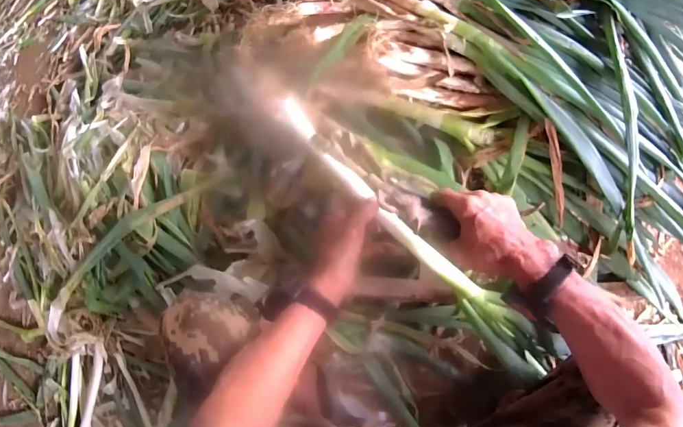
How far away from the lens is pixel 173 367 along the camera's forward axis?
1.429 feet

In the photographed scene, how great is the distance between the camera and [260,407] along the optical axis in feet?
1.33

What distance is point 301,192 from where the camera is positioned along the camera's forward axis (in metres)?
0.92

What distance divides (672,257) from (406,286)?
2.545 ft

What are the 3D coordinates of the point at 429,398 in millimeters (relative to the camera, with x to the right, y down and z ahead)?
(184, 410, 842)

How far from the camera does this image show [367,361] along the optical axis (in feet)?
2.77

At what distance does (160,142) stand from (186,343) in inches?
24.74

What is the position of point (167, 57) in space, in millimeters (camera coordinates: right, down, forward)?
(-524, -441, 1108)

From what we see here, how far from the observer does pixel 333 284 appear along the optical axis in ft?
1.64

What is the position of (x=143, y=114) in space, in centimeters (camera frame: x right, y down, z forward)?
(-50.5, -23.2, 96.4)

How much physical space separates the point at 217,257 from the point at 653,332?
1014 millimetres

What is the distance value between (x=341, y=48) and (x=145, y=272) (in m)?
0.60

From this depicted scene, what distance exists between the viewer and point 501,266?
0.41m

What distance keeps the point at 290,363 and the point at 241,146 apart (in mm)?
595

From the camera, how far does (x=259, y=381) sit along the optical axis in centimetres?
41.3

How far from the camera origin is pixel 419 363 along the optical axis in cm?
85.4

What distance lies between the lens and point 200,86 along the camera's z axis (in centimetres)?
106.9

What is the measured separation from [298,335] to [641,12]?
734 millimetres
